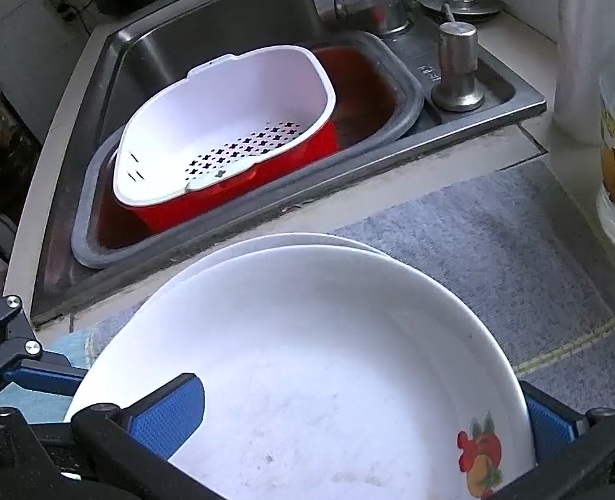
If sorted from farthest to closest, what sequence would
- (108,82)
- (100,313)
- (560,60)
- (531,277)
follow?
1. (108,82)
2. (100,313)
3. (560,60)
4. (531,277)

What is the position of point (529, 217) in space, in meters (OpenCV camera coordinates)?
(0.125, -0.020, 0.241)

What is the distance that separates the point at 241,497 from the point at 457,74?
0.305m

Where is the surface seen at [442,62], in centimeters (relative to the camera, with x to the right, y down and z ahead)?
(9.7, -14.1, 31.5)

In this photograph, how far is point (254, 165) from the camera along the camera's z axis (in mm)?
321

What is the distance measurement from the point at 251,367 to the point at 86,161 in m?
0.397

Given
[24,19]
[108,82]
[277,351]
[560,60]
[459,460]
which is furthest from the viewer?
[24,19]

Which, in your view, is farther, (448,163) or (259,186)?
(259,186)

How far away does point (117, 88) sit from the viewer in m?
0.620

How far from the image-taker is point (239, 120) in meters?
0.483

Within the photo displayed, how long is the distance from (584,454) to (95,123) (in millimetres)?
592

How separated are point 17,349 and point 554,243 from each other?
10.69 inches

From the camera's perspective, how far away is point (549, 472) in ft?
0.200

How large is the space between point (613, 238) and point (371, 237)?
139mm

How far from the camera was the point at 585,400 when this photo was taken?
172mm

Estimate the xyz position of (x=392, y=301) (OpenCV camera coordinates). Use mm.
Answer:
(27, 17, 149)

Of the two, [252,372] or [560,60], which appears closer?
[252,372]

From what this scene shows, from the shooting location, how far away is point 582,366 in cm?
18.2

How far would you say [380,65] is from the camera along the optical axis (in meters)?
0.396

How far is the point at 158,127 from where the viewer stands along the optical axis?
1.480 ft

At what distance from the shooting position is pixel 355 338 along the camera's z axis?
0.155 metres

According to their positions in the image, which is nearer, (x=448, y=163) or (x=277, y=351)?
(x=277, y=351)

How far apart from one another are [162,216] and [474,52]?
0.260 m
